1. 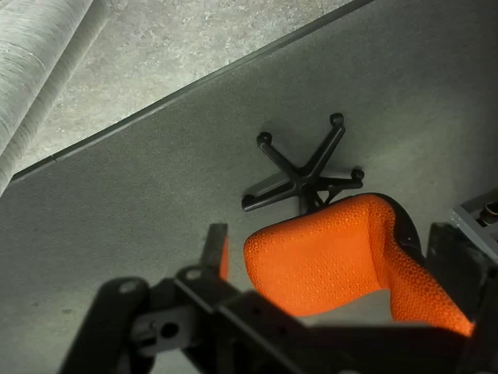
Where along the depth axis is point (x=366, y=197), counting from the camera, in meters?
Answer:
1.24
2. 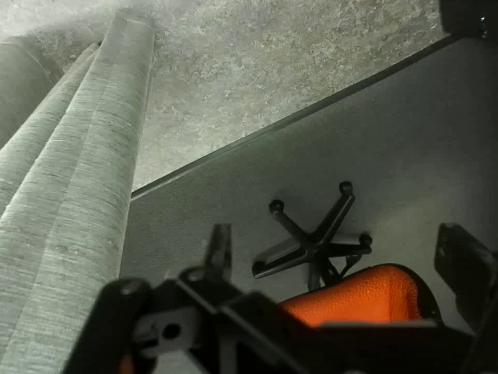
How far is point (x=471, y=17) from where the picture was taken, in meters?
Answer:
1.39
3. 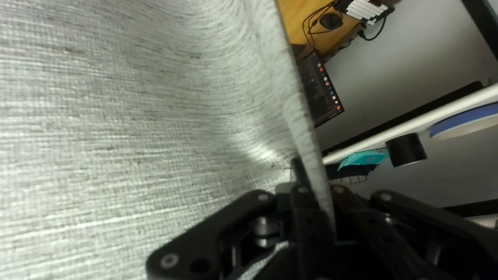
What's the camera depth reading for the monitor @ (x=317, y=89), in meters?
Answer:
1.28
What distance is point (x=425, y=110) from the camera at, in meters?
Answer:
0.92
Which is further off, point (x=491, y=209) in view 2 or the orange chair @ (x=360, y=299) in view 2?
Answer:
point (x=491, y=209) in view 2
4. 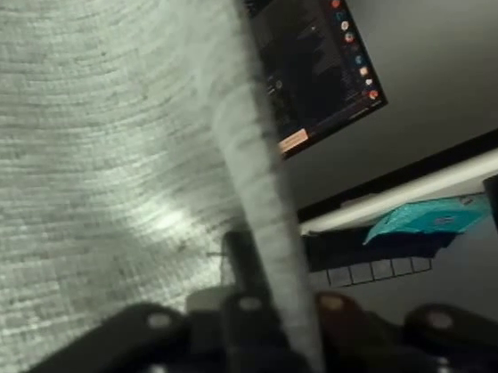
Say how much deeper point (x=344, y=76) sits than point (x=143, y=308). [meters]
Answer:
1.14
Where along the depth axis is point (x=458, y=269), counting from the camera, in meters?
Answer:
1.44
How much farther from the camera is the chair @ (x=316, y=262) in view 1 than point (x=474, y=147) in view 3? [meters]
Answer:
0.26
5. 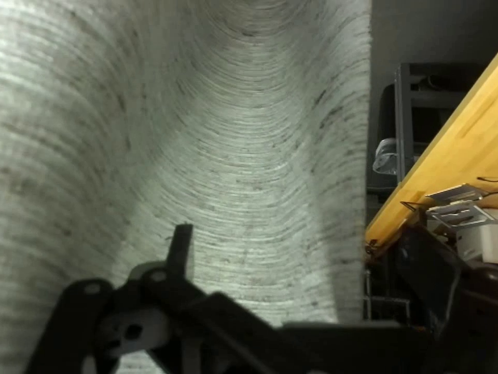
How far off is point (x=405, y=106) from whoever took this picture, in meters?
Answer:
2.30
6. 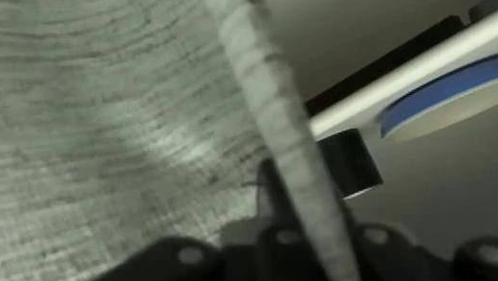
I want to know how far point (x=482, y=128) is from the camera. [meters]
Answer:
1.23
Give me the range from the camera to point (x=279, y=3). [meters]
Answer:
1.54
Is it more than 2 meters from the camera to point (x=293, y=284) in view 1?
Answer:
no
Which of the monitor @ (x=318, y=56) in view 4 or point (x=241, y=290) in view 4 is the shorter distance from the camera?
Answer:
point (x=241, y=290) in view 4
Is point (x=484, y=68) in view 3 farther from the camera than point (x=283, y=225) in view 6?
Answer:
yes
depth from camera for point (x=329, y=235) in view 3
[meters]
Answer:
0.09
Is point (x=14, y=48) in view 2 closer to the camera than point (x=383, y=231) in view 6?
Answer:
no
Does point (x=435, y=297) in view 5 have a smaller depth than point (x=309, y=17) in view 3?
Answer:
yes
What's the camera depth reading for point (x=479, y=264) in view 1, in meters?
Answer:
0.12
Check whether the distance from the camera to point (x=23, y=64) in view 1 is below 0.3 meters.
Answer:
no
